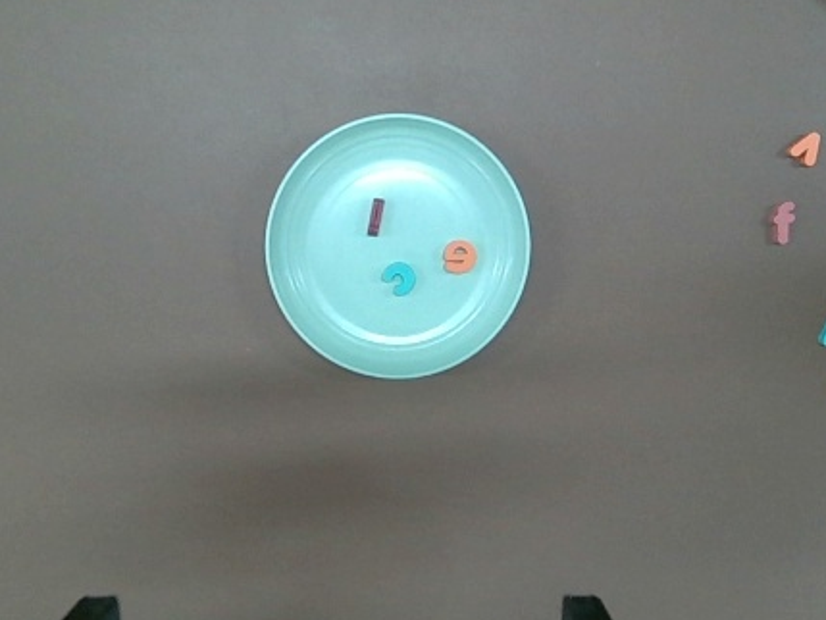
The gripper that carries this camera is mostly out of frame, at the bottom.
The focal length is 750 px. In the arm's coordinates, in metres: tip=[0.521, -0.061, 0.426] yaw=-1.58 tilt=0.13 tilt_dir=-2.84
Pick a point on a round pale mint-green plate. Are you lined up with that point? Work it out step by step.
Round pale mint-green plate: at (447, 191)
Where the gripper would land: (356, 297)
Error right in the picture: about 0.072 m
Error up in the picture: about 0.079 m
Picture right, in the arm's axes = (cos(yaw), sin(yaw)) = (cos(-1.58), sin(-1.58)) = (-0.009, -1.000)
Picture up, in the arm's axes = (-sin(yaw), cos(yaw)) = (1.000, -0.009)
Move = error right * picture right + error up * picture up = 0.072 * (-0.009, -1.000) + 0.079 * (1.000, -0.009) = (0.078, -0.073) m
New position = tip + move = (0.521, -0.061) + (0.078, -0.073) = (0.599, -0.134) m
Length of the move = sqrt(0.078^2 + (-0.073)^2) = 0.107 m
Lined up (within 0.02 m)? 0.107 >= 0.02, so no
